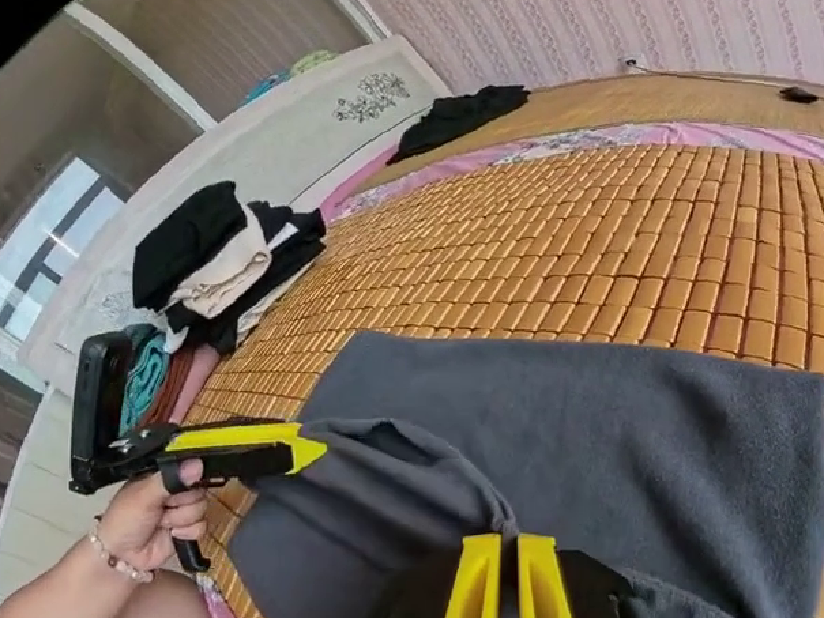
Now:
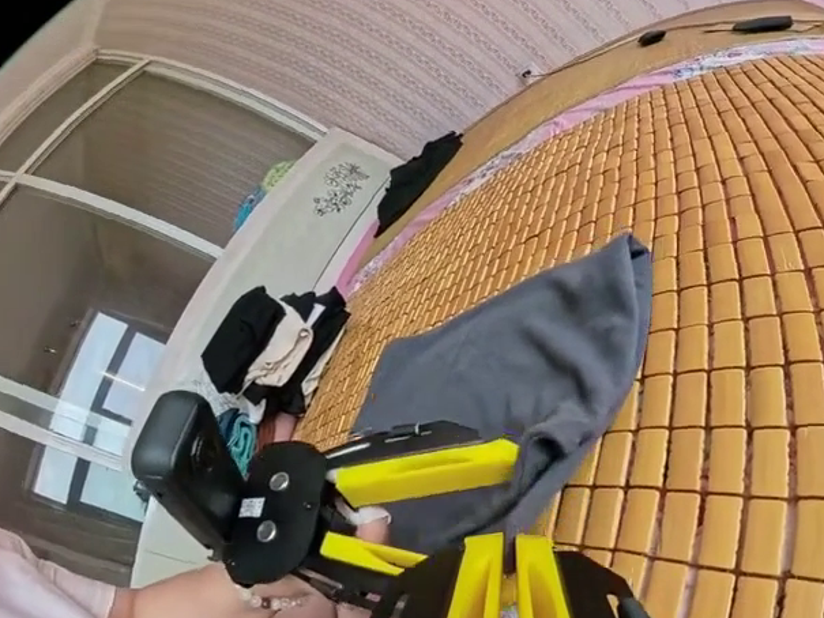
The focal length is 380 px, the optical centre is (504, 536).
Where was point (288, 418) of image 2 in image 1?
[210, 353]
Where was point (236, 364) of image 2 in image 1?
[166, 275]
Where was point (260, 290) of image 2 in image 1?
[228, 187]
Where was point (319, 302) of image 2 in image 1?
[292, 222]
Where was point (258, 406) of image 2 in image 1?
[178, 333]
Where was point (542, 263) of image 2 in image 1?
[642, 333]
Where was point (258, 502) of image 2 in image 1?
moved
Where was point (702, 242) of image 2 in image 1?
out of view
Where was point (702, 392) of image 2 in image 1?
out of view
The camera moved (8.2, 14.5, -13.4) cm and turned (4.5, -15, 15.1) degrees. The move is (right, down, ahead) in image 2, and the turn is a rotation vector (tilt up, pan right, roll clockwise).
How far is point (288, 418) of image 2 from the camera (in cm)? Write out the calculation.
In image 1: (210, 353)
Lens distortion: too large to triangulate
Depth ~ 95.7 cm
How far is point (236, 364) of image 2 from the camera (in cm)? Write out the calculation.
In image 1: (166, 275)
Lens distortion: too large to triangulate
Depth ~ 73.2 cm
